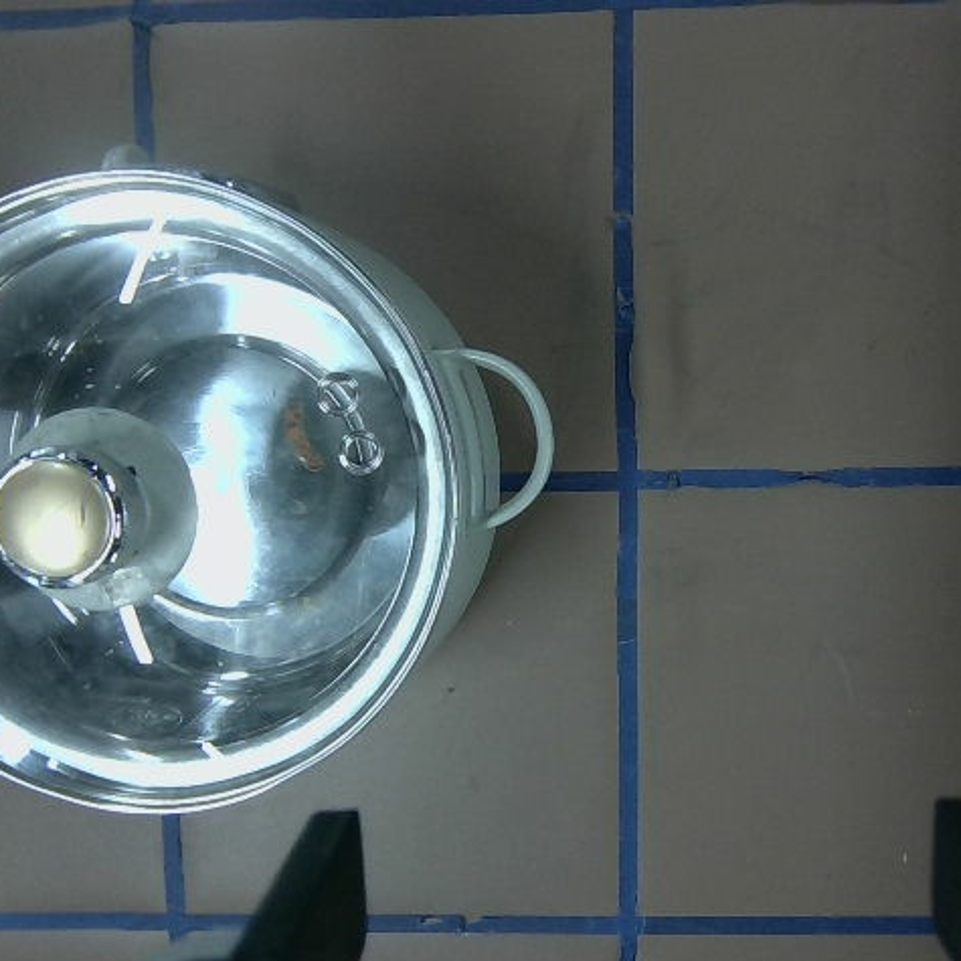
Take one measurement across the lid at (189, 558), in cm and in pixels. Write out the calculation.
Physical size ~ 23.6 cm
Endpoints: (189, 177), (189, 808)
Size in pixels = 808 - 177 = 631 px
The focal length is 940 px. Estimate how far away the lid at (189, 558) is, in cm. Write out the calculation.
Distance = focal length * physical size / size in pixels = 940 * 23.6 / 631 = 35.2 cm
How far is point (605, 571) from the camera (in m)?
0.483
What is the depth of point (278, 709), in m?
0.385
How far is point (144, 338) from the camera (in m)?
0.426
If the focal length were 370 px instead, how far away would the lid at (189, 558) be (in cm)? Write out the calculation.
Distance = focal length * physical size / size in pixels = 370 * 23.6 / 631 = 13.8 cm
